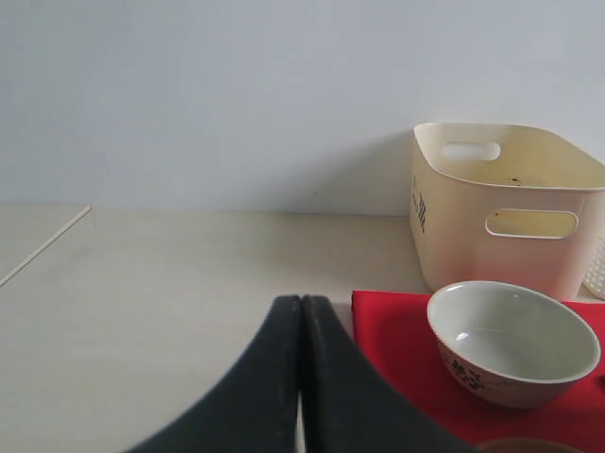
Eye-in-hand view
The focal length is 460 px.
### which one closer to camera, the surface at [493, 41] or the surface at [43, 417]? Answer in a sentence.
I'd say the surface at [43, 417].

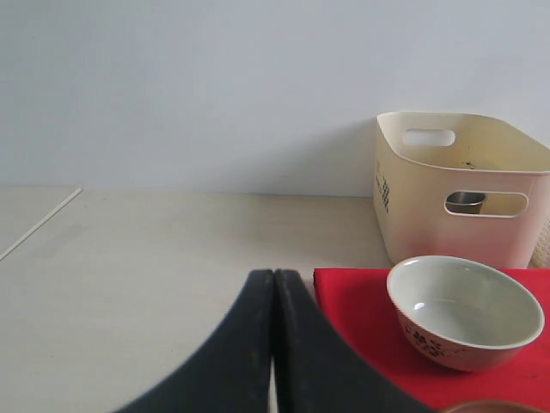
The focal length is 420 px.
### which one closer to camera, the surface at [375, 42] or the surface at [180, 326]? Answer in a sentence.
I'd say the surface at [180, 326].

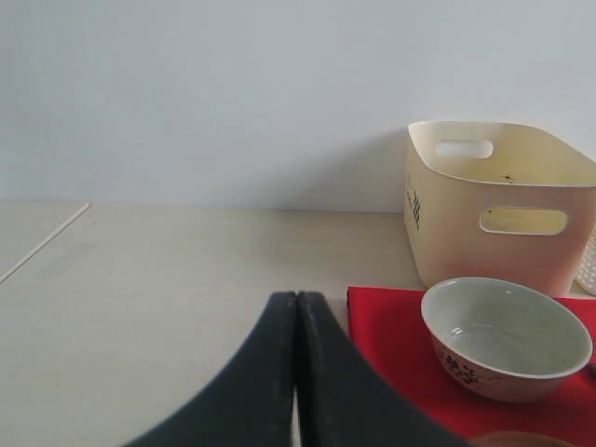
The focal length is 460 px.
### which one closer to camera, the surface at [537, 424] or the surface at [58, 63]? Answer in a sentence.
I'd say the surface at [537, 424].

